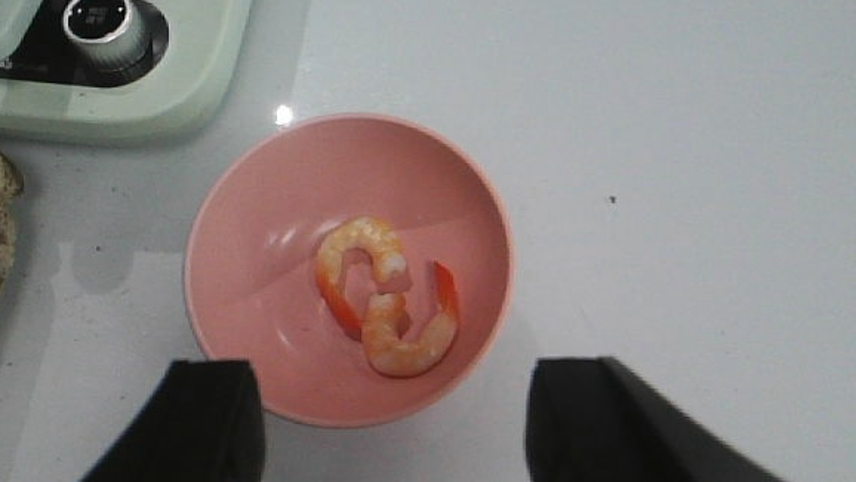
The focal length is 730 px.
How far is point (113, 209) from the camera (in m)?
0.378
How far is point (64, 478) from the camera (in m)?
0.327
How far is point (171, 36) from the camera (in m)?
0.345
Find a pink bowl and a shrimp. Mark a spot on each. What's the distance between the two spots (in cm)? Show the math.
Pink bowl: at (330, 168), depth ≈ 33.6 cm
Shrimp: at (393, 356), depth ≈ 31.9 cm
Offset across the image ≈ 8.8 cm
Depth offset = 33.6 - 31.9 = 1.7 cm
Total distance = √(offset across the image² + depth offset²) = √(8.8² + 1.7²) = 9.0 cm
